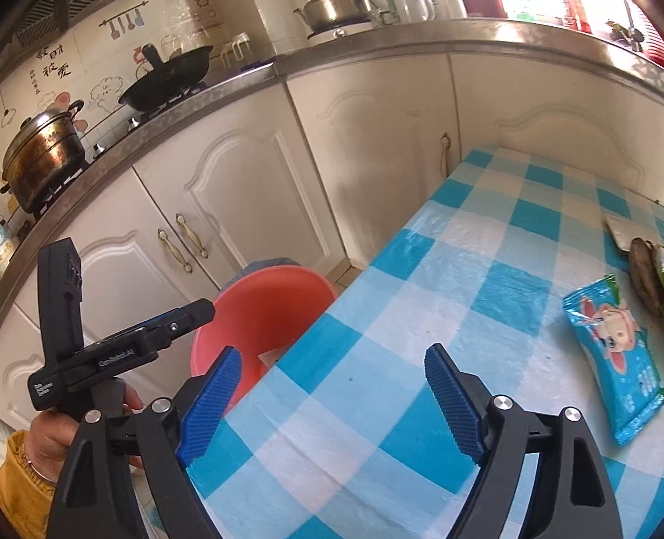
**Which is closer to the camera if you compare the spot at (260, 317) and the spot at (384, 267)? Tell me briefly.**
The spot at (384, 267).

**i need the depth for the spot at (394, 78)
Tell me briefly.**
Maybe 387 mm.

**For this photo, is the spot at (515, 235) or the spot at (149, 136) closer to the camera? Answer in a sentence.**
It's the spot at (515, 235).

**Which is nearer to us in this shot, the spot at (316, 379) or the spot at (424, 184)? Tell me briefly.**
Closer: the spot at (316, 379)

